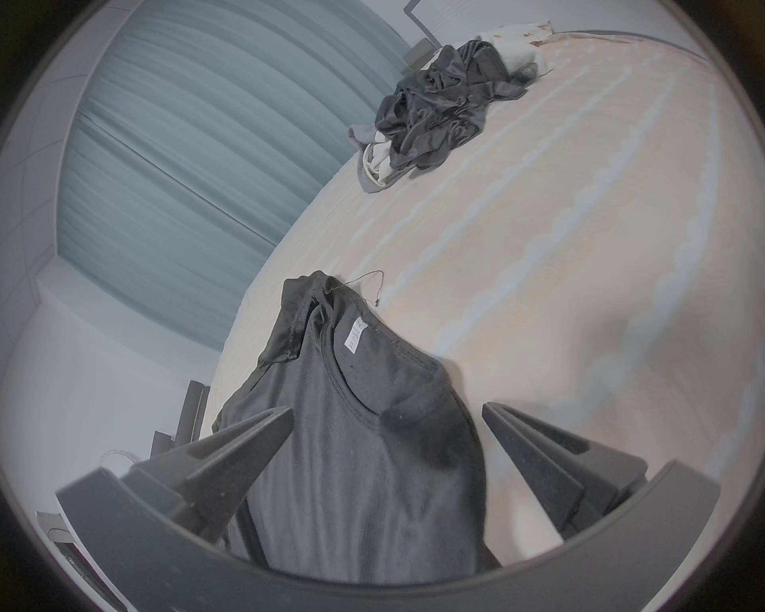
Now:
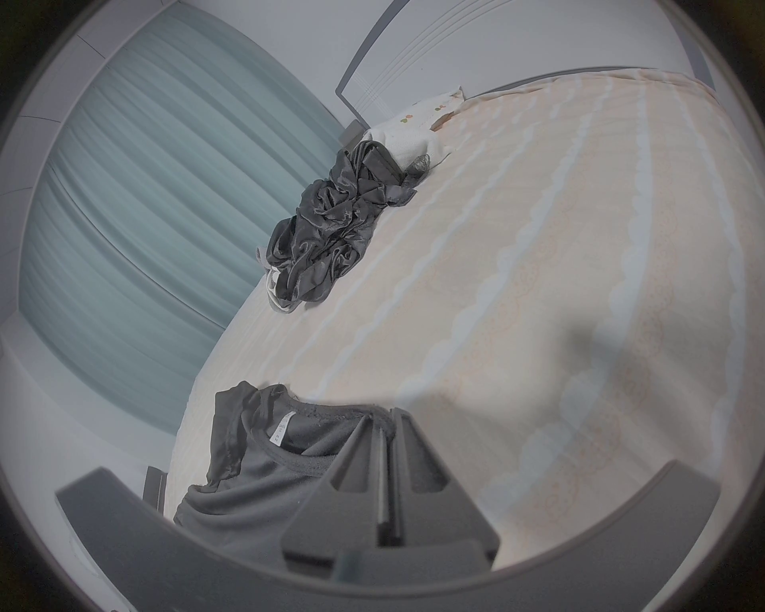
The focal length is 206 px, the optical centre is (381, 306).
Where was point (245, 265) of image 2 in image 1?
[301, 183]
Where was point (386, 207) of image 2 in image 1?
[494, 101]
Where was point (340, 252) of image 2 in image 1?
[458, 124]
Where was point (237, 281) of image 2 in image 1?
[292, 199]
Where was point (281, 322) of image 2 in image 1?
[374, 200]
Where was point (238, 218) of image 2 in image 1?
[296, 135]
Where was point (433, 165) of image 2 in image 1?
[539, 74]
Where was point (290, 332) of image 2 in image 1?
[395, 198]
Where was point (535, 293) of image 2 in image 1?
[660, 150]
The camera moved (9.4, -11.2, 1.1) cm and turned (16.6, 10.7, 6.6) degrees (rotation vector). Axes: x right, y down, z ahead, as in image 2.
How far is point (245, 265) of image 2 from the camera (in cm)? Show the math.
Match in image 1: (301, 183)
Lens distortion: too large to triangulate
Depth by eye ≈ 128.1 cm
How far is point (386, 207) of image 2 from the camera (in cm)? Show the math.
Match in image 1: (494, 101)
Lens distortion: too large to triangulate
Depth by eye ≈ 35.3 cm
